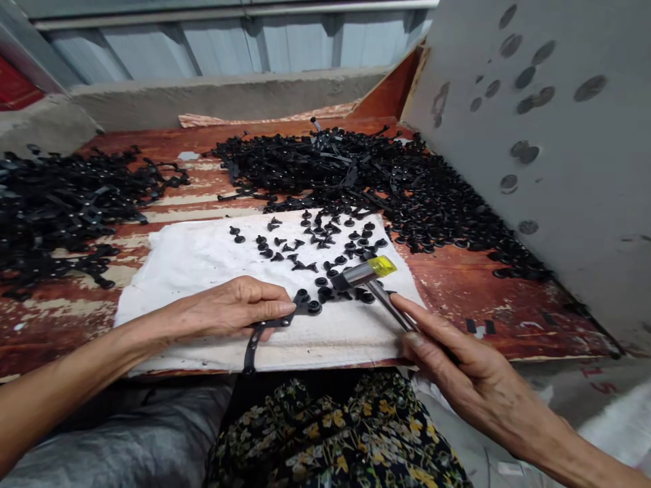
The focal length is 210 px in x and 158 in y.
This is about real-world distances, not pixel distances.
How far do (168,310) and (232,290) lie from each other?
1.94 inches

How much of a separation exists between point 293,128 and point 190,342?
0.699 meters

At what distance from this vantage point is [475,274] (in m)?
0.298

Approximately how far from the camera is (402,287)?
26.5 cm

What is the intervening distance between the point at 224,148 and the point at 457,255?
56.7cm

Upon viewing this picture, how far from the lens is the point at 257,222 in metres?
0.326

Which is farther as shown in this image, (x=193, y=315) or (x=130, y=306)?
(x=130, y=306)

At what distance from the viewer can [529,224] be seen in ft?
1.024

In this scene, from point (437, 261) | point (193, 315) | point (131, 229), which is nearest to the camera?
point (193, 315)

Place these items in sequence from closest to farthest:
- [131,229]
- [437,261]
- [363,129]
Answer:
[437,261], [131,229], [363,129]

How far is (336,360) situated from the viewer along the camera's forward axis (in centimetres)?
21.8

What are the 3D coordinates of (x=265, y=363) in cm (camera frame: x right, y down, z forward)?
(-6.2, 16.5, 21.2)

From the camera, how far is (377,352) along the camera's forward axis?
8.71 inches

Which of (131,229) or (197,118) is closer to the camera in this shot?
(131,229)

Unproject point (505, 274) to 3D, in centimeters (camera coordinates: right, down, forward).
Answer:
(23.2, 5.2, 29.4)

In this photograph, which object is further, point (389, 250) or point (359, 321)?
point (389, 250)

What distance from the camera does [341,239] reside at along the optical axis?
30.7 centimetres

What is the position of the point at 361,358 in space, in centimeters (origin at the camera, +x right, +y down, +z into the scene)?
(3.7, 15.7, 21.9)

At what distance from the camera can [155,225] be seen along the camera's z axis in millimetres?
351

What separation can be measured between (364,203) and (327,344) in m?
0.268

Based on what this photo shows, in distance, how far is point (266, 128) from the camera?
60.8 cm

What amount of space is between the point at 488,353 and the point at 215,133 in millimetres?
817

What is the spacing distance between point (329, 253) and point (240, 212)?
0.203m
